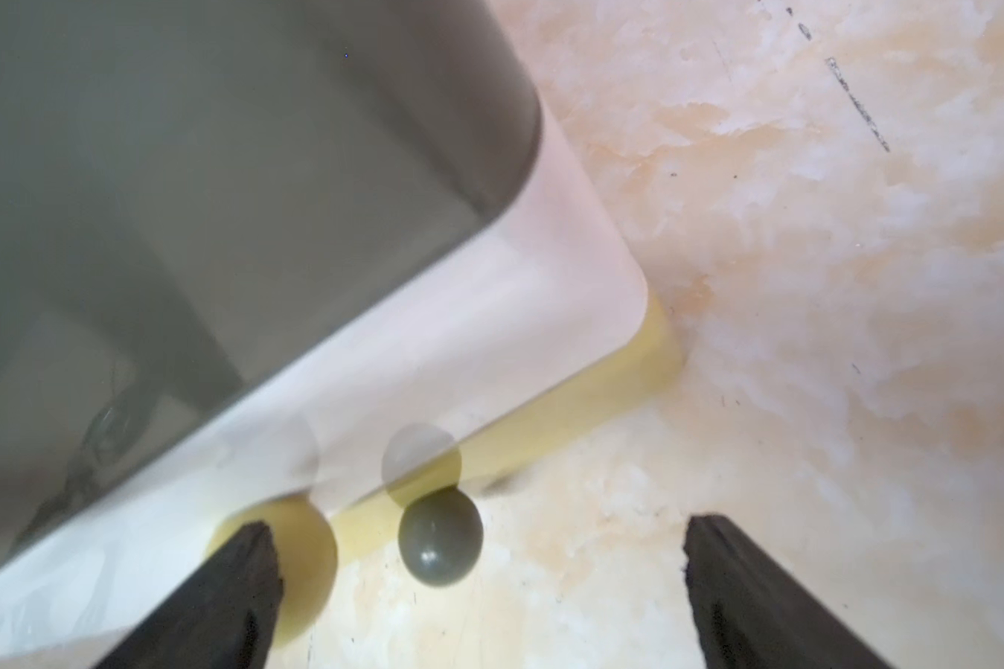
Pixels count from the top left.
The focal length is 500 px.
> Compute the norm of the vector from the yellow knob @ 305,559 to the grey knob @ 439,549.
6.2 cm
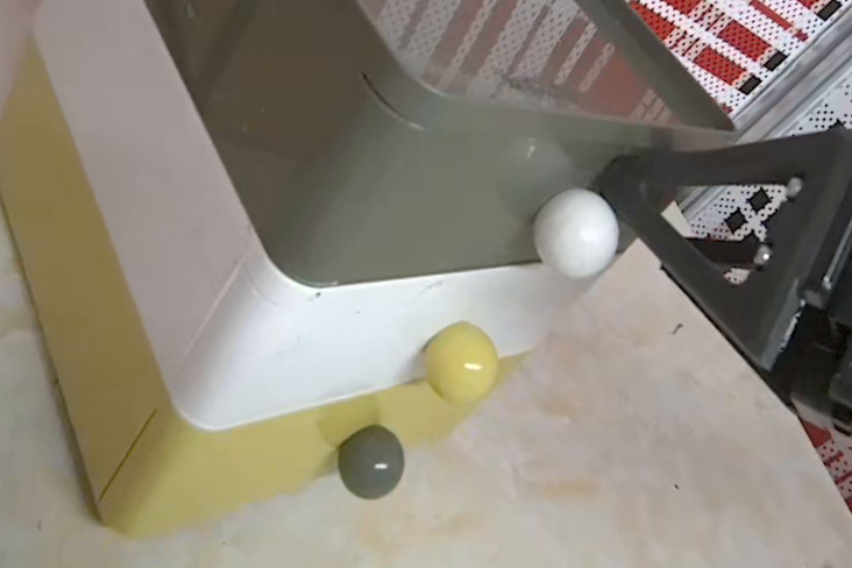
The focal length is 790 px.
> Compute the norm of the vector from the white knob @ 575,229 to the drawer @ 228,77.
11.9 cm
